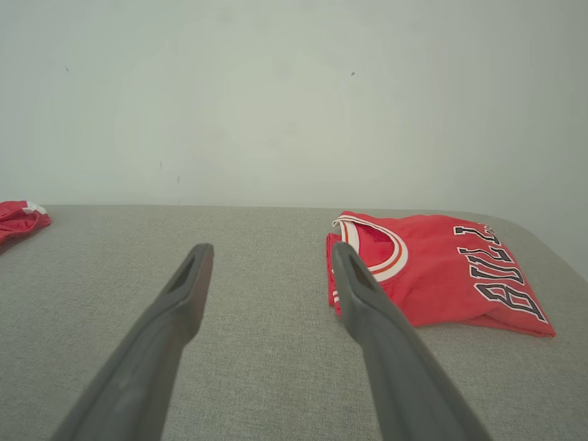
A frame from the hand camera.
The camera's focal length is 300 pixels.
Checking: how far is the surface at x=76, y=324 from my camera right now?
11 in
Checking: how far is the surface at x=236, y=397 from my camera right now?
9 in
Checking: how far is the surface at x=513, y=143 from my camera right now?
21 in
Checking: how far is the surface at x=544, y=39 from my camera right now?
19 in
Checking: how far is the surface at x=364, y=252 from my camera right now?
13 in
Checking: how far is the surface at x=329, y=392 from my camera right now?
9 in
